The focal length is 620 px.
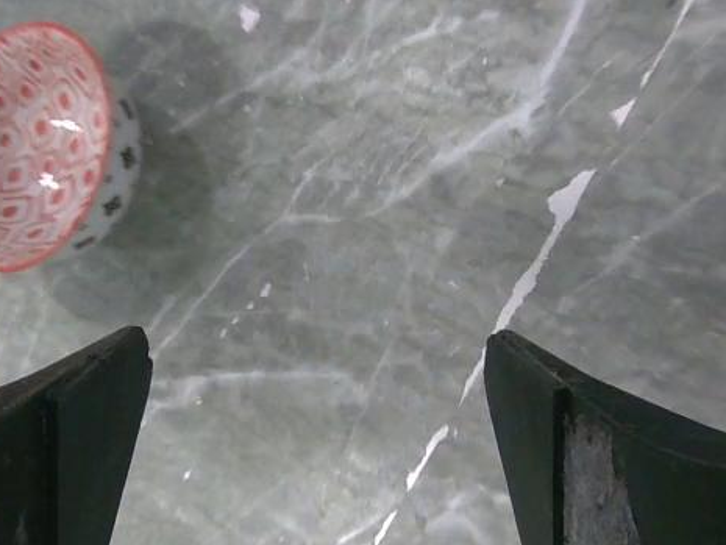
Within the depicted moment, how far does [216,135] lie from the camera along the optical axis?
0.301m

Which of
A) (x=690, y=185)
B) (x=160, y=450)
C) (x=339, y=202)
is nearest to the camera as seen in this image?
(x=690, y=185)

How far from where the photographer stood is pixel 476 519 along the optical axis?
238 millimetres

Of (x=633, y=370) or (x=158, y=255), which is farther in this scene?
(x=158, y=255)

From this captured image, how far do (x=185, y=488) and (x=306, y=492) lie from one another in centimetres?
6.6

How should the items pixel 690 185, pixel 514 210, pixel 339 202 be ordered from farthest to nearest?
1. pixel 339 202
2. pixel 514 210
3. pixel 690 185

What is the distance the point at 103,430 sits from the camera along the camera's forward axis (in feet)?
0.378

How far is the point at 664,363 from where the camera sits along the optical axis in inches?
8.58

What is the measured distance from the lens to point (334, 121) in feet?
0.905

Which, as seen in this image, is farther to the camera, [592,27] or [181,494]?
[181,494]

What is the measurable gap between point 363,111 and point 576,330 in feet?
0.421

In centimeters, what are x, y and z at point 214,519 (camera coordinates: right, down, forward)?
(-6.9, 11.5, 28.2)

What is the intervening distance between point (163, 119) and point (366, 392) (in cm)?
17.6

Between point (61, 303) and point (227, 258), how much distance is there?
0.367ft

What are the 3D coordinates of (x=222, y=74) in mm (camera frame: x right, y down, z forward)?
(-70, -99, 302)

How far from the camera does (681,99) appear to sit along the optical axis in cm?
22.3

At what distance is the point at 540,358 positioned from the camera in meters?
0.122

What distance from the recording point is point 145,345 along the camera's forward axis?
14.3cm

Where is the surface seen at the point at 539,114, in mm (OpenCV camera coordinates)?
(69, -62, 242)

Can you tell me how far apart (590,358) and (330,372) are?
0.106 m

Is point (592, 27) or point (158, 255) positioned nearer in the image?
point (592, 27)

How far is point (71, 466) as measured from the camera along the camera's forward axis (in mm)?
101

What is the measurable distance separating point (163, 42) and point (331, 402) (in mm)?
207
